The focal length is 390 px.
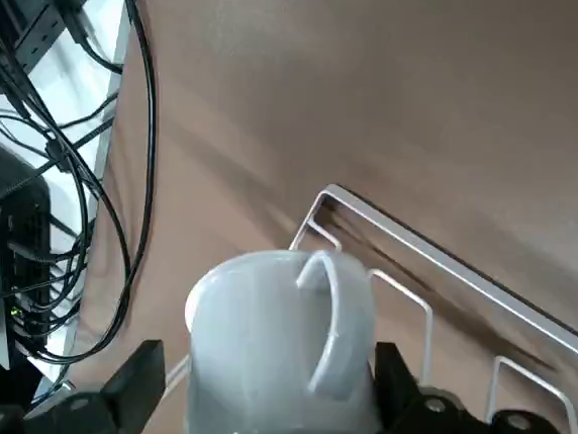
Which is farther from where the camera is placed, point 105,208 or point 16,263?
point 16,263

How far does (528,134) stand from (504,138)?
11mm

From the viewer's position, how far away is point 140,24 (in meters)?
0.28

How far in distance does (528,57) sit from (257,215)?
0.625 ft

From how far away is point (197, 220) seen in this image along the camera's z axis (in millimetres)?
322

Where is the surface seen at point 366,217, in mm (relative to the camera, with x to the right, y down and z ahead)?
(49, 0, 250)

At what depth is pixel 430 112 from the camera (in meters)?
0.21

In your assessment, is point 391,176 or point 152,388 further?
point 391,176

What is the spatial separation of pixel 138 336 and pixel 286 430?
36.1 centimetres

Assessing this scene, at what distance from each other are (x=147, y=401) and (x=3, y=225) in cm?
35.0

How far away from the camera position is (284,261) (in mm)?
152

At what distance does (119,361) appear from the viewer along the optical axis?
1.519 ft

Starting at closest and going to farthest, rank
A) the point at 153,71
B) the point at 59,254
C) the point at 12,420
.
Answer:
the point at 12,420, the point at 153,71, the point at 59,254

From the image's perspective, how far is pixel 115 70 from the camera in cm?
30.9

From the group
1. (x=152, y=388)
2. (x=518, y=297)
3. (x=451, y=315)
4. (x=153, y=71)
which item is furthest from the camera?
(x=153, y=71)

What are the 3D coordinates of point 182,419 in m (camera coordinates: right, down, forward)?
(-0.124, 0.236, 0.452)

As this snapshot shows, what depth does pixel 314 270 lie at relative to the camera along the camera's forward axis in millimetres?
142

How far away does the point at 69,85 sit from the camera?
343mm

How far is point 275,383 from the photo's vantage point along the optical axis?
118mm

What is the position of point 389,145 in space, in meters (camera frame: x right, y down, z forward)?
(0.059, -0.042, 0.230)

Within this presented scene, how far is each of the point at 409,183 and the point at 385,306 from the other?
9.0 centimetres

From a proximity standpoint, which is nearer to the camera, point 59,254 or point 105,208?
point 105,208
